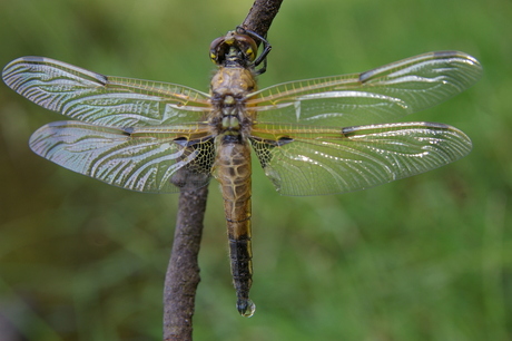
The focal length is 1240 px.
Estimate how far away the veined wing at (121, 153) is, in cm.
20.9
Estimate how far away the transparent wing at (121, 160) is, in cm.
20.9
